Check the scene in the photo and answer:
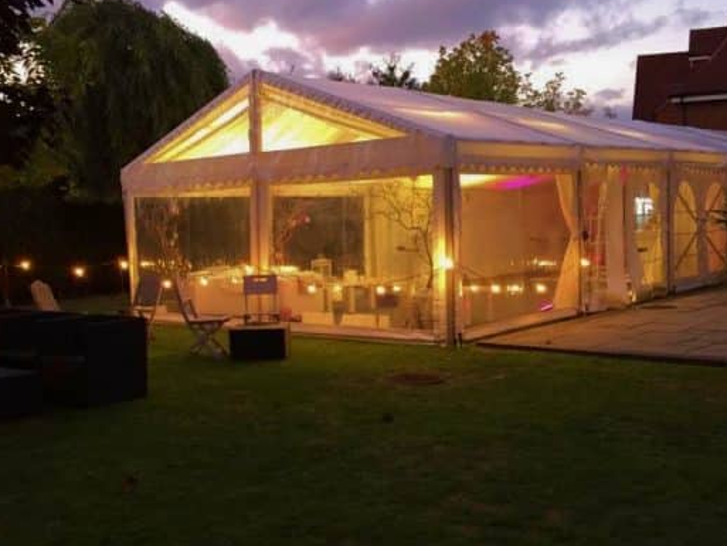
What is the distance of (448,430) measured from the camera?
5950 millimetres

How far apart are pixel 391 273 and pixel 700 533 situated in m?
7.79

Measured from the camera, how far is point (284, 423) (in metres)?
6.26

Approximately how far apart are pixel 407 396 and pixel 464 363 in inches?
61.8

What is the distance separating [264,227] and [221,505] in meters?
7.22

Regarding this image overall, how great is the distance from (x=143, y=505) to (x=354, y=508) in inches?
43.0

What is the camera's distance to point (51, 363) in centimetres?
700

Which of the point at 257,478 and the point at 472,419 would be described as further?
the point at 472,419

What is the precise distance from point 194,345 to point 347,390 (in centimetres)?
275

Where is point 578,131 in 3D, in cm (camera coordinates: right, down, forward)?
(315, -207, 1314)

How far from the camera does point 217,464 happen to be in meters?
5.22

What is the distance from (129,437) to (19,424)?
107 cm

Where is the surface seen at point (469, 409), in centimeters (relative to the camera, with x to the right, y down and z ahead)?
(79, 101, 656)

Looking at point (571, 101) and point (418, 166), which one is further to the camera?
point (571, 101)

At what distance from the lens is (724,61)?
32.9 meters

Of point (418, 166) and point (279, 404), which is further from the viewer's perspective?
point (418, 166)

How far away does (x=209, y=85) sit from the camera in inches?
741

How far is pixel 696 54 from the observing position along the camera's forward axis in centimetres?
3686

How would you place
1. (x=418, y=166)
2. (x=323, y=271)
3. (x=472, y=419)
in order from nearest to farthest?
(x=472, y=419) < (x=418, y=166) < (x=323, y=271)

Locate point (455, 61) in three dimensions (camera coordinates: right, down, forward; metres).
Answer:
(3.23, -7.44, 31.53)

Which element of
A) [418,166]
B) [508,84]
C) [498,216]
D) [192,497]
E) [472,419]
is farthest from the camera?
[508,84]

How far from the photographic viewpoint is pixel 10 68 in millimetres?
8525

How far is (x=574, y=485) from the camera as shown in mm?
4689
